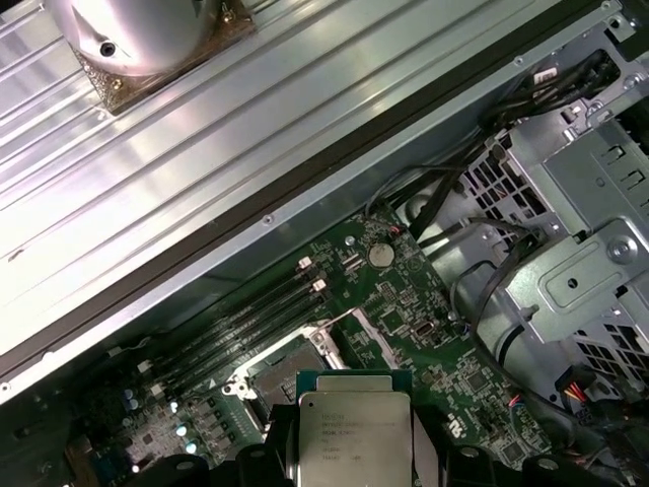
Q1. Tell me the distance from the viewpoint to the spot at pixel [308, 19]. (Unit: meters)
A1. 0.382 m

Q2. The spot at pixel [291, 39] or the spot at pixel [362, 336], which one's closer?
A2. the spot at pixel [362, 336]

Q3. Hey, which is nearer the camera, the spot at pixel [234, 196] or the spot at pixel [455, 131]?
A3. the spot at pixel [455, 131]

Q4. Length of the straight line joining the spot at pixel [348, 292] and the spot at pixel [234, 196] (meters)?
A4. 0.138 m

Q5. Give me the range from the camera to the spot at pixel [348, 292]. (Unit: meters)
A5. 0.324 m

